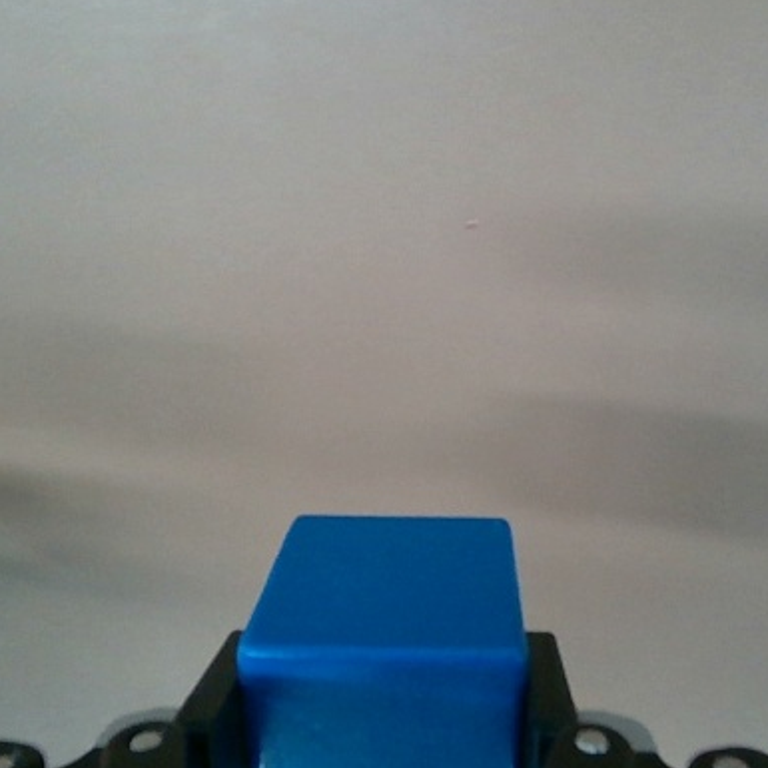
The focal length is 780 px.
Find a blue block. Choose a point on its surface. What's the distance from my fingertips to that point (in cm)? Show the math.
Where the fingertips would meet: pixel (397, 675), depth: about 16.4 cm
Blue block: pixel (385, 681), depth: about 12.9 cm
Ahead = object depth - fingertip depth = 12.9 - 16.4 = -3.5 cm
Right of the fingertips: about 0.0 cm
Down from the fingertips: about -1.2 cm
Distance = sqrt(ahead^2 + right^2 + down^2) = sqrt((-3.5)^2 + 0.0^2 + (-1.2)^2) = 3.7 cm
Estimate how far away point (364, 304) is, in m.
0.357
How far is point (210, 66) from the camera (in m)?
0.325
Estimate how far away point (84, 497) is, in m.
0.407
